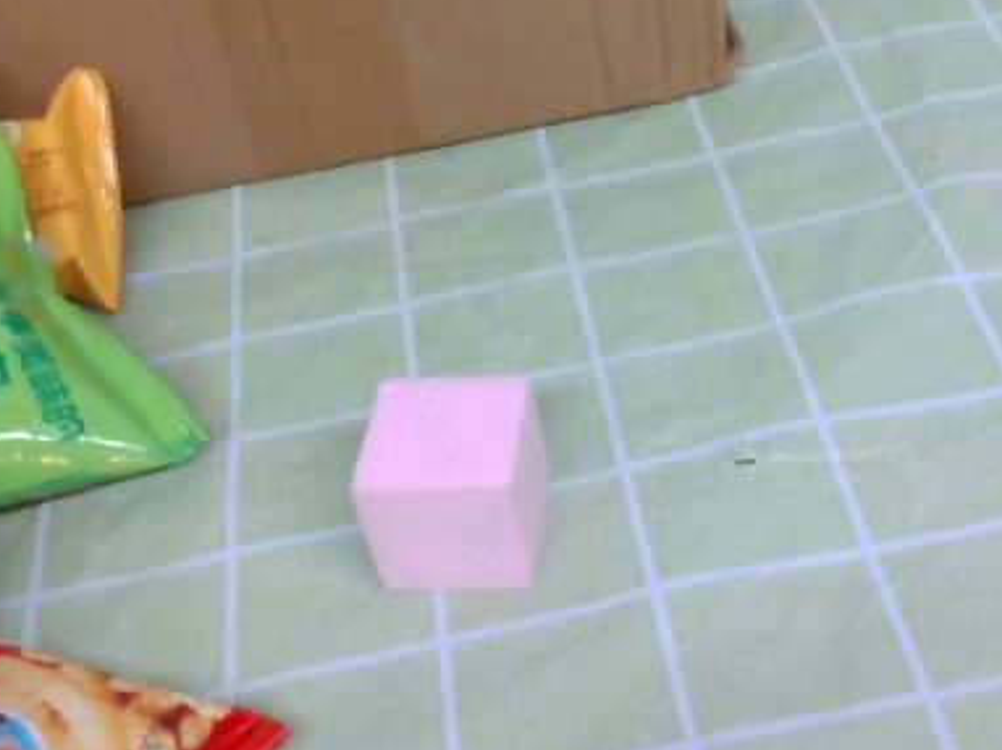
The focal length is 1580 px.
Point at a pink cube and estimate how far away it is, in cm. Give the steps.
Pixel: (452, 481)
Endpoints: (448, 380), (454, 589)
Size in pixels = √((454 - 448)² + (589 - 380)²) = 209 px
True size ≈ 4.9 cm
Distance from the camera = focal length × true size / size in pixels = 1580 × 4.9 / 209 = 37.0 cm
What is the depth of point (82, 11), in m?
0.461
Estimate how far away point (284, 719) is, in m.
0.355
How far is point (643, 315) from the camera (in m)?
0.436
